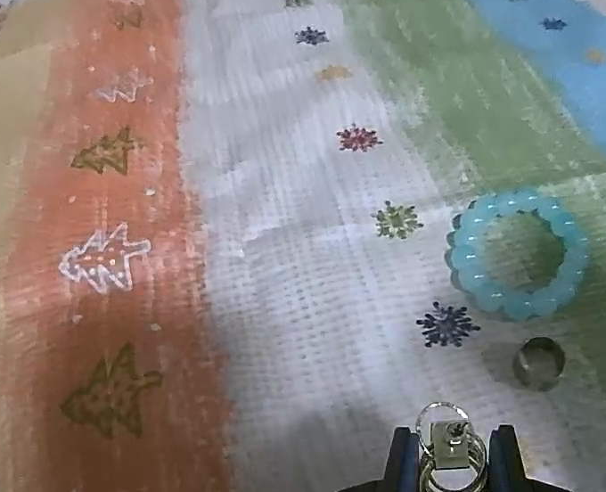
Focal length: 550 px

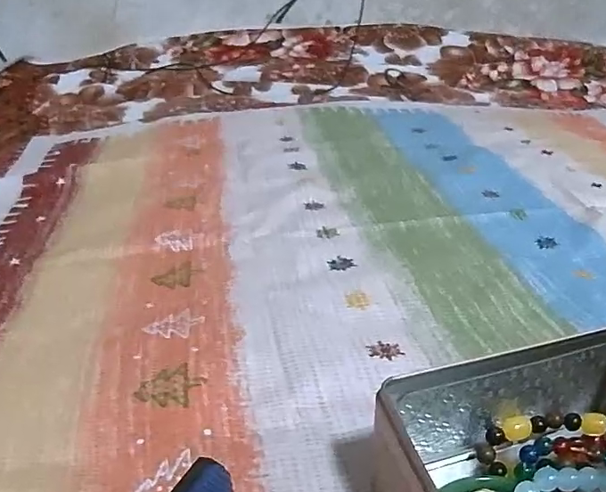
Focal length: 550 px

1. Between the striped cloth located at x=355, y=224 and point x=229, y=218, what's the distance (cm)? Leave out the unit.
11.9
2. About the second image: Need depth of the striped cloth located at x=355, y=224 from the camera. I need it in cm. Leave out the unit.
50.0
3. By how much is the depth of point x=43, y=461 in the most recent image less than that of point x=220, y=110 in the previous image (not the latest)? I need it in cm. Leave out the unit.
4.6
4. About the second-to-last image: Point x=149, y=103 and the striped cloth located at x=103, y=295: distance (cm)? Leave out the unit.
13.4
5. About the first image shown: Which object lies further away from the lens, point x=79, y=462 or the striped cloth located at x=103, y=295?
striped cloth located at x=103, y=295
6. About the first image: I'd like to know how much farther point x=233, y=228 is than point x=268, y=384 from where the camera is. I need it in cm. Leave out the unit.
5.0
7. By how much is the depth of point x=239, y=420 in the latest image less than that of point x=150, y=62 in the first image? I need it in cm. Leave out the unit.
6.1
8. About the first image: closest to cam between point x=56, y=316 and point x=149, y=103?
point x=56, y=316
